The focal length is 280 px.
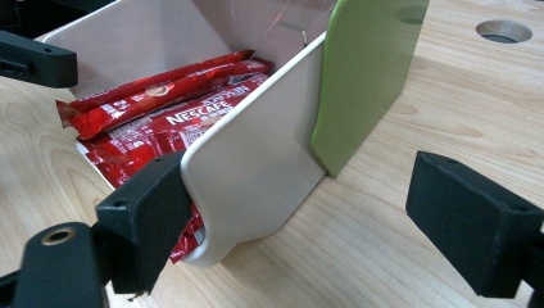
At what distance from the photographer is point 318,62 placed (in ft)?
0.365

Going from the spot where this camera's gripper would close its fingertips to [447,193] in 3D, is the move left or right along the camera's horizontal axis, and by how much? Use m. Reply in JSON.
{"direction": "right", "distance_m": 0.041}

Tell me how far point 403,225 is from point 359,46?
114mm

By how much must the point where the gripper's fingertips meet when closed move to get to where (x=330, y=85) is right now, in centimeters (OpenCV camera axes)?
(1.5, -3.5, 0.2)

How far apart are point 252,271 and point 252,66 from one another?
15.0cm

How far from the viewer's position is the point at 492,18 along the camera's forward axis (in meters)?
0.317

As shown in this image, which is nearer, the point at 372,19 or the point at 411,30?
the point at 372,19

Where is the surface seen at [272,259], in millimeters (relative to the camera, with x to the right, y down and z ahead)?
(1, 66, 172)

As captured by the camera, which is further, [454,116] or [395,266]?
[454,116]

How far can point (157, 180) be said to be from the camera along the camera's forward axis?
7.1 cm

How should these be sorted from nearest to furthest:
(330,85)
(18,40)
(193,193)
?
(193,193)
(330,85)
(18,40)

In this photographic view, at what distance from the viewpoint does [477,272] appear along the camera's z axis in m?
0.069

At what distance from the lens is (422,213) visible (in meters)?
0.091

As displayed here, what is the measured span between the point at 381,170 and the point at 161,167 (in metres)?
0.169

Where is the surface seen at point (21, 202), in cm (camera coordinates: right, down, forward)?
(-20.3, 3.9, 22.5)

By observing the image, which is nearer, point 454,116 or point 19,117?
point 454,116

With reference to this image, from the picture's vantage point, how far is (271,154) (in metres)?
0.115

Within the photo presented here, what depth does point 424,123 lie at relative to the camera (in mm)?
228

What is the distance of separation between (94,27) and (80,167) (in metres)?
0.133

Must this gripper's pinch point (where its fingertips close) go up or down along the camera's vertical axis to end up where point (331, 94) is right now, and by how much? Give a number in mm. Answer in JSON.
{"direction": "up", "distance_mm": 33}

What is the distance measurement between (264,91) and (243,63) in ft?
0.465

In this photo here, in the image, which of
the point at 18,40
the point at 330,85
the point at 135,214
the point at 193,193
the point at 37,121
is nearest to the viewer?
the point at 135,214

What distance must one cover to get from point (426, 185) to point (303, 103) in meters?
0.054

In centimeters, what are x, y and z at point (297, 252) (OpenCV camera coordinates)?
(1.6, 6.1, 17.4)

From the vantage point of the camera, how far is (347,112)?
0.522 feet

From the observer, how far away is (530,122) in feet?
0.711

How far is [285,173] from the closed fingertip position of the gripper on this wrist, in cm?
3.3
